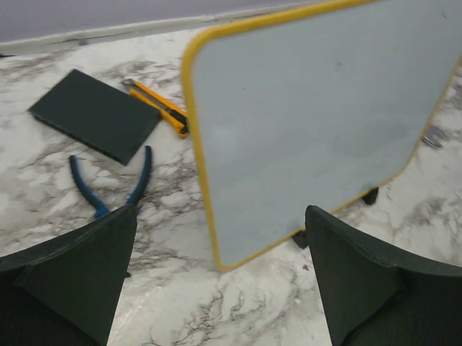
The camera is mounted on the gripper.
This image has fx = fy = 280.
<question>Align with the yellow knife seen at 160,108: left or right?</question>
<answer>Left</answer>
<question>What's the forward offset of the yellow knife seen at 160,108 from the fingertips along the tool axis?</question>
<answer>28.9 centimetres</answer>
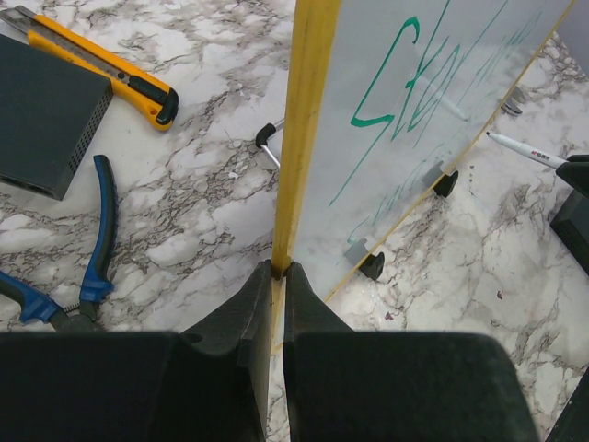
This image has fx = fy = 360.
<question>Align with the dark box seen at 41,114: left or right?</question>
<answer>Left</answer>
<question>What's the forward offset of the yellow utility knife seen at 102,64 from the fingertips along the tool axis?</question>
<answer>20.6 centimetres</answer>
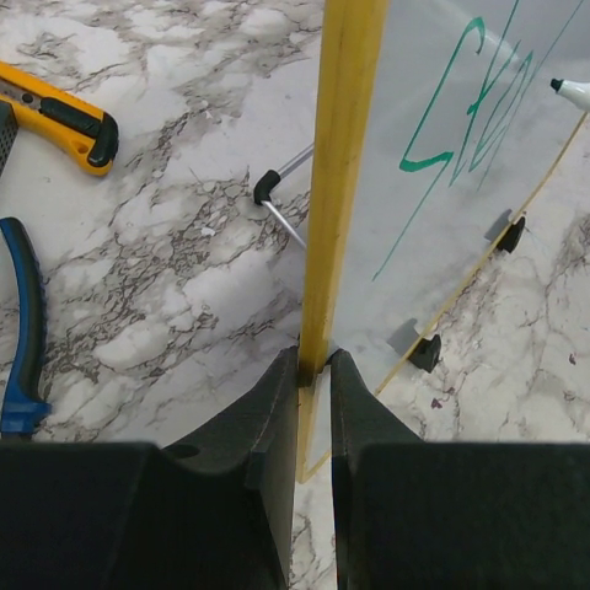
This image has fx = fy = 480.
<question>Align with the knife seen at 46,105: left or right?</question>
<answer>Left</answer>
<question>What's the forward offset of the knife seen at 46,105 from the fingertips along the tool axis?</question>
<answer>17.3 centimetres</answer>
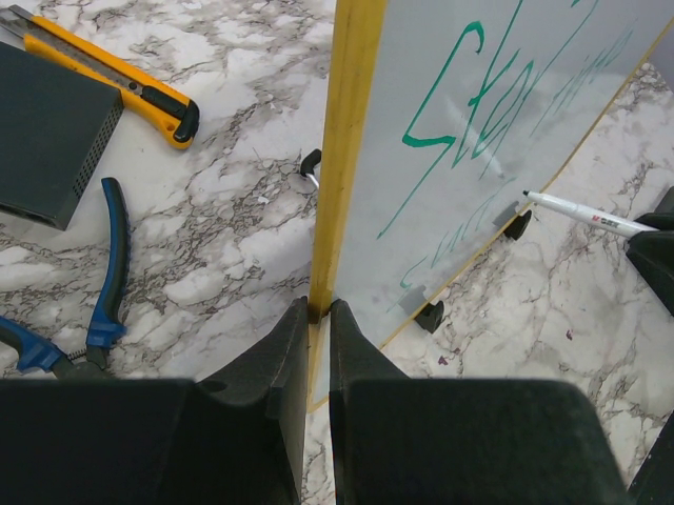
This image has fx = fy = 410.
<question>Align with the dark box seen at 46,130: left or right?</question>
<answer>Left</answer>
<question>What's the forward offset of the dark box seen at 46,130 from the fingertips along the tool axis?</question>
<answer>14.3 centimetres</answer>
